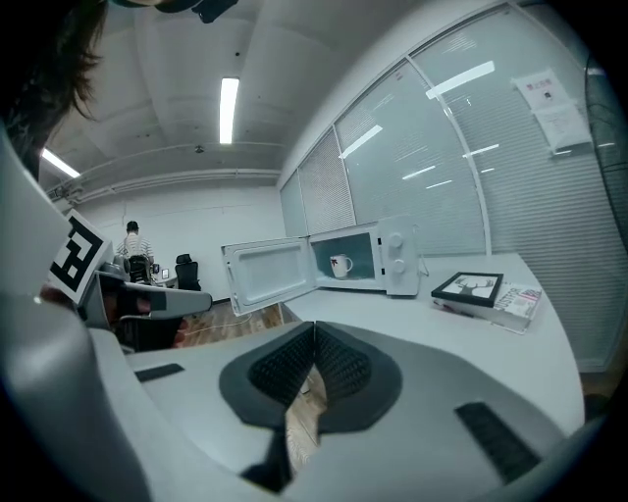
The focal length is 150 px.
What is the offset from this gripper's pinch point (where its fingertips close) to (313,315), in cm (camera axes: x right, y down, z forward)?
(0.6, 14.7, 32.1)

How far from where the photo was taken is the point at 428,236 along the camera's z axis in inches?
35.05

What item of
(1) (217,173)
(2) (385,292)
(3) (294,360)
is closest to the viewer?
(3) (294,360)

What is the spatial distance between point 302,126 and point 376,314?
9.211ft

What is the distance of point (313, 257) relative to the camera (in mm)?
681

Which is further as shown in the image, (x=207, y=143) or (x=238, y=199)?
(x=238, y=199)

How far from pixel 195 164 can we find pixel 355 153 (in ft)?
10.930

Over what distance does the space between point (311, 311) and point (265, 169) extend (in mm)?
3524

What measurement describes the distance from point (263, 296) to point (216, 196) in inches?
134.98

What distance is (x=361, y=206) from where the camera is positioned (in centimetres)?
138.6

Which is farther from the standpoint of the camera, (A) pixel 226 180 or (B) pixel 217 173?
(A) pixel 226 180

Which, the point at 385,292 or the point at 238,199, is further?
the point at 238,199

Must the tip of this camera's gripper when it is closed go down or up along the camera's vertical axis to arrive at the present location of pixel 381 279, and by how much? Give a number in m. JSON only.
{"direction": "down", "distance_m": 0.052}

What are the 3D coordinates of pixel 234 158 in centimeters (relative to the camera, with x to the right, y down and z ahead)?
(-180.6, -206.2, 280.6)

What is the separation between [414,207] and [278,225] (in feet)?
9.622

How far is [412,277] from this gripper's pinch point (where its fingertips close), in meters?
0.407

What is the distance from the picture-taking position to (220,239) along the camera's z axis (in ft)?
9.439

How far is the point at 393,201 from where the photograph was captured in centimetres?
108.0

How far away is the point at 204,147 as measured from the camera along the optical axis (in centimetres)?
191.0

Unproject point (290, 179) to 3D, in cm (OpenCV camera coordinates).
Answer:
(-44.9, -136.0, 272.3)

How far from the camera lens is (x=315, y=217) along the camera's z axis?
2165 millimetres

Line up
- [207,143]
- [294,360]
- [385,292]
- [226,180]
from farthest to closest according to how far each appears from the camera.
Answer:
[226,180], [207,143], [385,292], [294,360]

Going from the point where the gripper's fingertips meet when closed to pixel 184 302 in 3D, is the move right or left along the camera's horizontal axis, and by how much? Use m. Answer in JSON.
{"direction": "left", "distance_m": 0.135}

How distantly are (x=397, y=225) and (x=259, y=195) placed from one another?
11.512 ft

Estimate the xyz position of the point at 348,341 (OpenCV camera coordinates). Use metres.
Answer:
(0.018, 0.049, 0.069)

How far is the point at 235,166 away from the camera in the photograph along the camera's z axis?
2.831 meters

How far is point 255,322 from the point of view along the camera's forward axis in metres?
1.892
